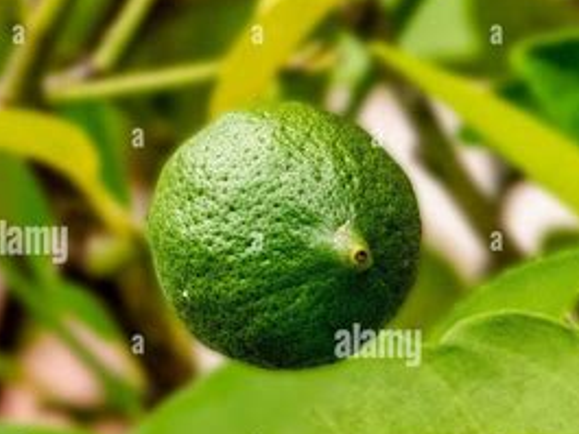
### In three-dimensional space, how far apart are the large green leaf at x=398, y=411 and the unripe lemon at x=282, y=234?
Somewhere around 3.3 cm.

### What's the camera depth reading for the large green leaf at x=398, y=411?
The camera is 40.6 cm from the large green leaf at x=398, y=411.

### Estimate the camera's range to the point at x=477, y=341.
Looks like 40.0 cm.

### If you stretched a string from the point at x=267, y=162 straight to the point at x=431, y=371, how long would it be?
approx 4.2 cm

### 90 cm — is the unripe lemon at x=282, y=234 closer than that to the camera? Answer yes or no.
Yes.

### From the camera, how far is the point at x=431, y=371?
That's 40.5 cm.

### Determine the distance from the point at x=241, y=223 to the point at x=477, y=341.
4.1 cm or so.

